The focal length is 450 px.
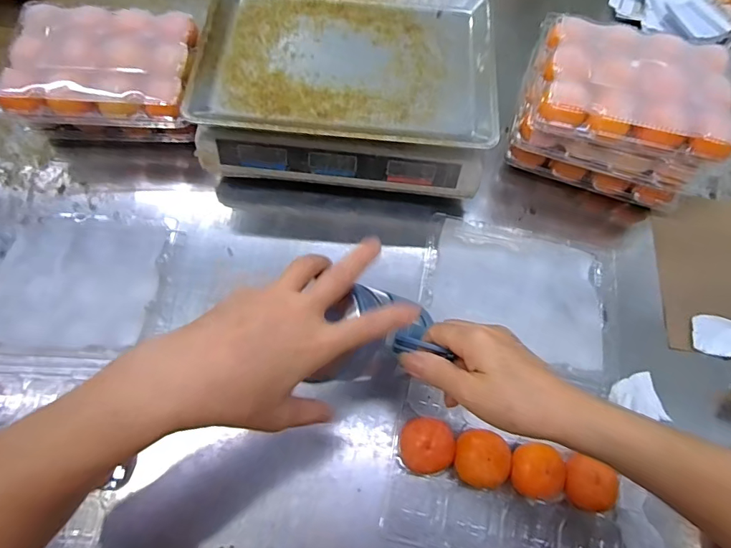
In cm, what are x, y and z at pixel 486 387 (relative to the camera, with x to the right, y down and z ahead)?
(7.6, 7.2, 28.5)

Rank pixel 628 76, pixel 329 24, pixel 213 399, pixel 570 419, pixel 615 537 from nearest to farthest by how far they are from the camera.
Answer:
pixel 213 399, pixel 570 419, pixel 615 537, pixel 628 76, pixel 329 24

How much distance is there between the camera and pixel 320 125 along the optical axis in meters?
0.477

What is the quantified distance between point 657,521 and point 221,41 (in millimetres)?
700

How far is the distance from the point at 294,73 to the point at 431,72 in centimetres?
16.0

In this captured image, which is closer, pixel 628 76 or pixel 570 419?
pixel 570 419

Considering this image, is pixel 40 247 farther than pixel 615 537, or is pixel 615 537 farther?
pixel 40 247

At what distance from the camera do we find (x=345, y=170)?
1.716ft

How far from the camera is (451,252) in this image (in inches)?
21.40

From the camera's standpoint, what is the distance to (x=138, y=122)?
535 mm

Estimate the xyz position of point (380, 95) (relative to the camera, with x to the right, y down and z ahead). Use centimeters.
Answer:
(1.7, -20.4, 51.6)

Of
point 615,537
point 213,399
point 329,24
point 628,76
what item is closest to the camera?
point 213,399

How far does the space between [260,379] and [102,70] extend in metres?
0.458

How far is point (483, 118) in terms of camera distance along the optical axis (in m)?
0.495

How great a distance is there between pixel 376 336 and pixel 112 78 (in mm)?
451

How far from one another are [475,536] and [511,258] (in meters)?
0.306

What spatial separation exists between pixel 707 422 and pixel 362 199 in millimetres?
468

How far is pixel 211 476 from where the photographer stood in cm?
44.8

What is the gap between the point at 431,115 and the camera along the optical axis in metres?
0.504

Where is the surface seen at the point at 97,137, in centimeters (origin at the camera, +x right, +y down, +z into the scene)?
(-33.8, -17.2, 56.8)

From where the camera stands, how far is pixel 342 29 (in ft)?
1.799

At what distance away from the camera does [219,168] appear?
21.00 inches

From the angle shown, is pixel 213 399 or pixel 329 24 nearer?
pixel 213 399
